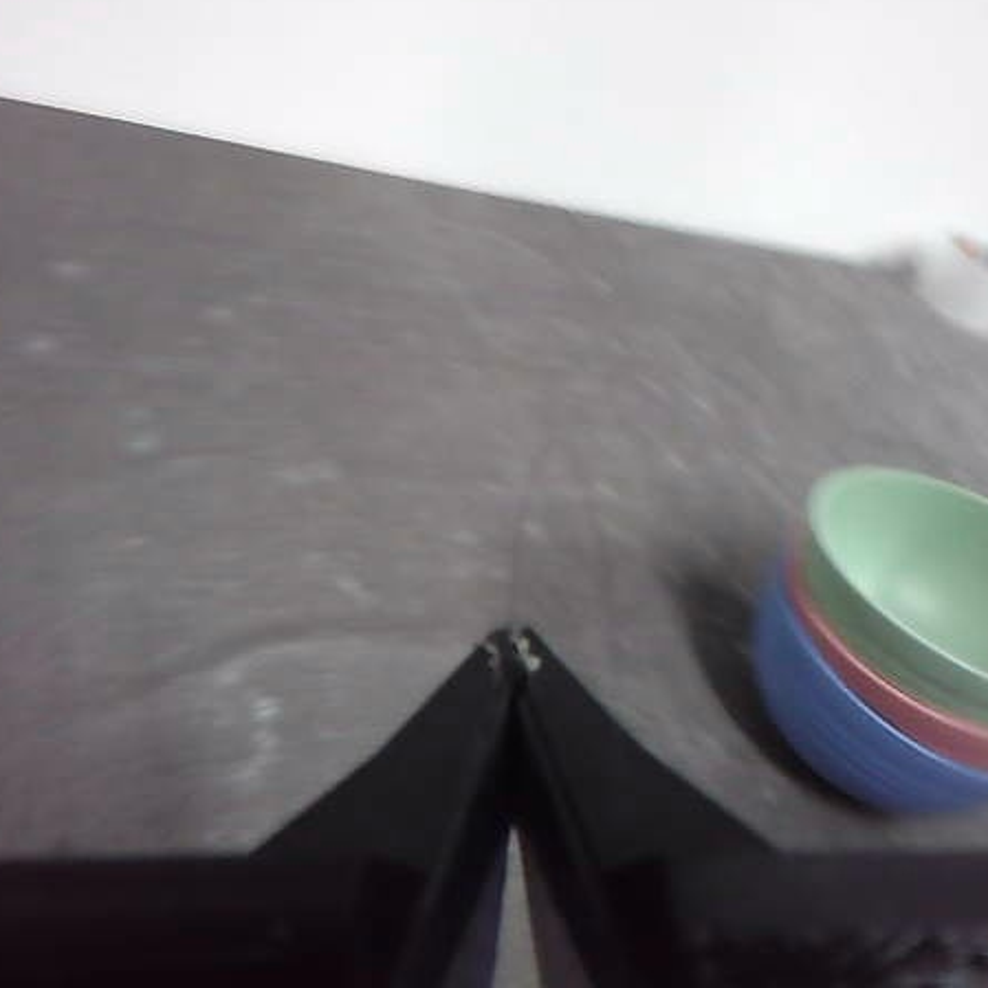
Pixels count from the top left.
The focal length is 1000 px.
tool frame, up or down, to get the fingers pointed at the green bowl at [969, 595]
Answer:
The gripper should go down.
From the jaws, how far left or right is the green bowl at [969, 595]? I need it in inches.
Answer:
Maybe 9.1 in to the right.
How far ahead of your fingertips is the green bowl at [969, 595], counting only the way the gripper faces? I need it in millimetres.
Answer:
About 335 mm, forward only.
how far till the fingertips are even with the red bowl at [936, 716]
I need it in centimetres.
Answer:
Looks like 21.5 cm.
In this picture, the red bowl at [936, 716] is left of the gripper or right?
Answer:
I'm going with right.
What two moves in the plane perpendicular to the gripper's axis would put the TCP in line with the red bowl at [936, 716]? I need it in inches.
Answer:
It's 6.5 in to the right and 6.2 in down.
